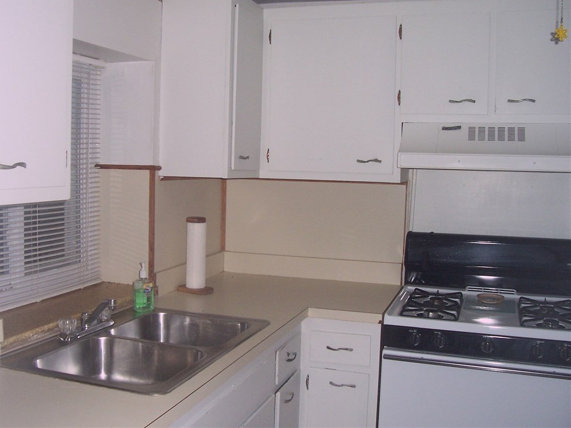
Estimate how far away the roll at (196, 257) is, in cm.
266.3
